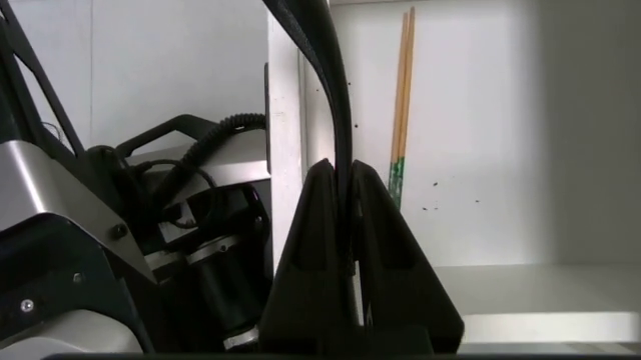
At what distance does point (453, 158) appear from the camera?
34.4cm

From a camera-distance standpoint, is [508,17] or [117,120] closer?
[508,17]

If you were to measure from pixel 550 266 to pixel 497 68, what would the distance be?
211 mm

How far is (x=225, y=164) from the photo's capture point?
1.673 feet

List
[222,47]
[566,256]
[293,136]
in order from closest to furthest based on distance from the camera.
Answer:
[293,136], [566,256], [222,47]

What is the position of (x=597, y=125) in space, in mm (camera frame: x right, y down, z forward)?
(291, -57, 330)

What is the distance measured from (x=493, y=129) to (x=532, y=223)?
10.5 centimetres

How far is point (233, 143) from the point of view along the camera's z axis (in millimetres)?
528

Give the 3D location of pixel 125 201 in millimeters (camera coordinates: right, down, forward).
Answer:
(-277, 31, 475)

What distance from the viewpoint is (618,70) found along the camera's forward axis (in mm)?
329

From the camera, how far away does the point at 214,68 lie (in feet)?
2.62

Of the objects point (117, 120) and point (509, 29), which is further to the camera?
point (117, 120)

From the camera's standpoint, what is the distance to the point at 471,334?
7.95 inches

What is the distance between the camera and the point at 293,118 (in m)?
0.19

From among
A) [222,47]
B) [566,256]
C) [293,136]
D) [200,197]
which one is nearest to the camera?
[293,136]

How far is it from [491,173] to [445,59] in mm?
132

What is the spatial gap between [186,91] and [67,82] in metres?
0.33

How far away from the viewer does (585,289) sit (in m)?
0.24

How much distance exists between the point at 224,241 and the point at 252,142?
6.78 inches

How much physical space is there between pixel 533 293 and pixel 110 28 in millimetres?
1031

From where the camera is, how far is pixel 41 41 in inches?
33.58

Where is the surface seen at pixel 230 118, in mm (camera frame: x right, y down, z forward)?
(-138, -101, 532)

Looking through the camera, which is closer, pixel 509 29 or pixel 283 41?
pixel 283 41
